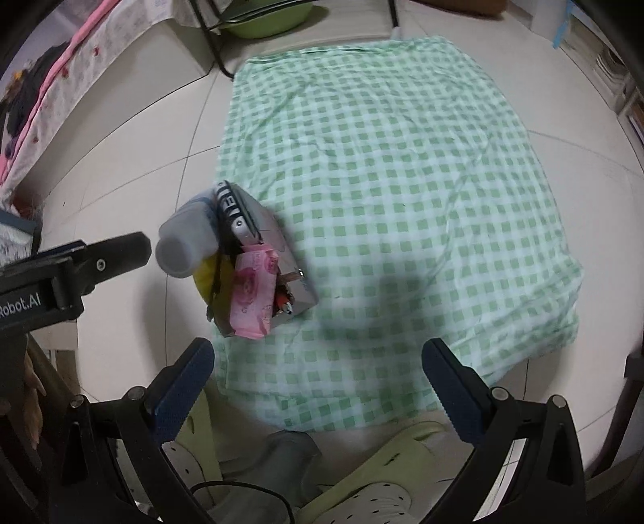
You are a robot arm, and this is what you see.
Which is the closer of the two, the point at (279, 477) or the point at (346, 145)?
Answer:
point at (279, 477)
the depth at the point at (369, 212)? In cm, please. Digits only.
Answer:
32.1
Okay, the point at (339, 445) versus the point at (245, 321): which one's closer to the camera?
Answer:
point at (245, 321)
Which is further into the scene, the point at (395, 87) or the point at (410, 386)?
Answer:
point at (395, 87)
